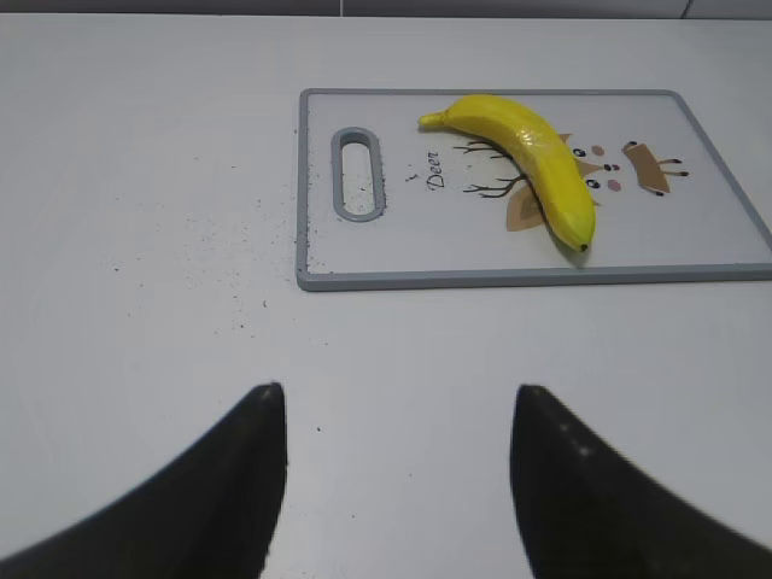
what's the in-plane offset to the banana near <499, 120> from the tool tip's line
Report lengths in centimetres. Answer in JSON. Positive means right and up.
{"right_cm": 8.5, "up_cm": 2.0}

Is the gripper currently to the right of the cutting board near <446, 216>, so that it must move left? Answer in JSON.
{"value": false}

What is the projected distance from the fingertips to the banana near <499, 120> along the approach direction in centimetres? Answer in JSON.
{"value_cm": 39.4}

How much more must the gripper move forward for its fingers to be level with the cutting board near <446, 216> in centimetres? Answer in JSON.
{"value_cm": 33.7}

